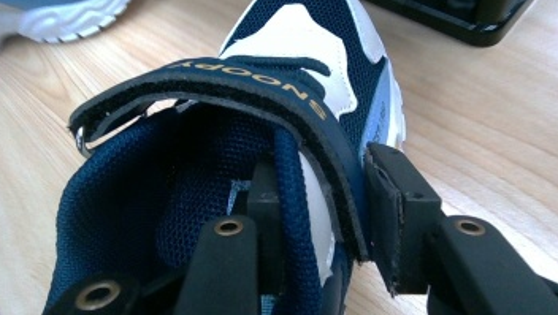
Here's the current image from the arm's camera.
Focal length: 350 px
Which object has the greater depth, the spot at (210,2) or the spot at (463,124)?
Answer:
The spot at (210,2).
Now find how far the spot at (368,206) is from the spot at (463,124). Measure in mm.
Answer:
112 millimetres.
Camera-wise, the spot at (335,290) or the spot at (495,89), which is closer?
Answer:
The spot at (335,290).
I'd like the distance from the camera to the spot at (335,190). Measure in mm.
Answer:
87 millimetres.
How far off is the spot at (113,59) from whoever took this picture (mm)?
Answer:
264 millimetres.
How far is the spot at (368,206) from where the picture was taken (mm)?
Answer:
94 millimetres.
